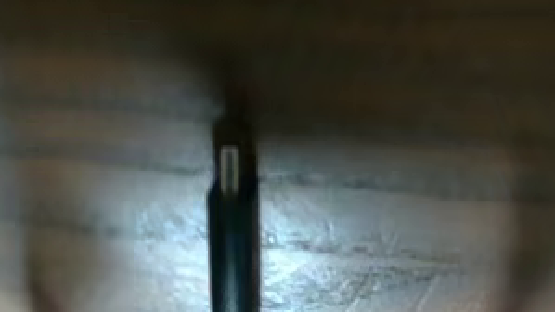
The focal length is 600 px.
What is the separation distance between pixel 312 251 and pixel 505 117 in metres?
0.035

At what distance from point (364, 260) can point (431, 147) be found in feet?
0.071

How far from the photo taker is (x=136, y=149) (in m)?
0.088

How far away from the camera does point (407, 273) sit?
98 mm

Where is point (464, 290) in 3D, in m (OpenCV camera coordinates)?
(0.031, 0.022, 0.100)

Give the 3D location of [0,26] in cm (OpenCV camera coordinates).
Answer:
(-3.7, -1.7, 7.9)

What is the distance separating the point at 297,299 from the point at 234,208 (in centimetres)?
2.1

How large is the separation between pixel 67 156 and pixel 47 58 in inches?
0.59

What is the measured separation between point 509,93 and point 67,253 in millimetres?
71

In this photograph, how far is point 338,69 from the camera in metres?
0.083

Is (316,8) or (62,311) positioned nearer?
(316,8)

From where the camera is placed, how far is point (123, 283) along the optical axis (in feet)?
0.322

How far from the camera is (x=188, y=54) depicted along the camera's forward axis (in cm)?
8.2

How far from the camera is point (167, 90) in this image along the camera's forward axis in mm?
84

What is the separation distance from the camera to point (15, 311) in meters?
0.100

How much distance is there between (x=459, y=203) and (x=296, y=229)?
2.5 centimetres

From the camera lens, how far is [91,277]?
0.320ft

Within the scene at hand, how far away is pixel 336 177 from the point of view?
0.091 meters

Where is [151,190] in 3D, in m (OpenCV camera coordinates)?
(-0.019, 0.005, 0.091)
